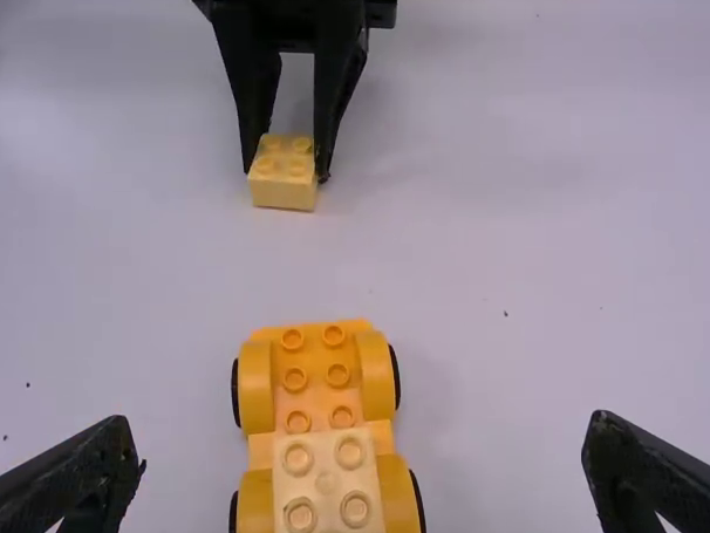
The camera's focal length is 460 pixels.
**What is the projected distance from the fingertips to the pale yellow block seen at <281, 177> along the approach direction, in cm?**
15.4 cm

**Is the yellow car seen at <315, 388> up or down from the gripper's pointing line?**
down

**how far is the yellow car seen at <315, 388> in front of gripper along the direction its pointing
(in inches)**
2.5 in

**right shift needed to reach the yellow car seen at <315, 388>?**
no

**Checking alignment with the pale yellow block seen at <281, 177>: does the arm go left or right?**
left

